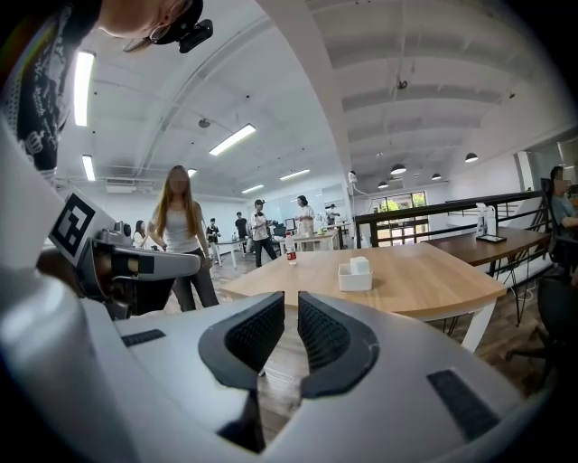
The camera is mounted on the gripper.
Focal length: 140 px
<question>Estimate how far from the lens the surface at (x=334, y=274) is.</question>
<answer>Maybe 0.642 m.</answer>
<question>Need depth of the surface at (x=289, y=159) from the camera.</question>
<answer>The depth is 4.962 m.</answer>
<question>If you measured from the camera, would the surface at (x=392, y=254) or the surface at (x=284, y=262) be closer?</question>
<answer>The surface at (x=392, y=254) is closer.</answer>
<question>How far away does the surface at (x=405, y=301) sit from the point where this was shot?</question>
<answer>Around 0.313 m.</answer>
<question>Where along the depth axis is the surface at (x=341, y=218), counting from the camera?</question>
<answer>Depth: 5.215 m.</answer>
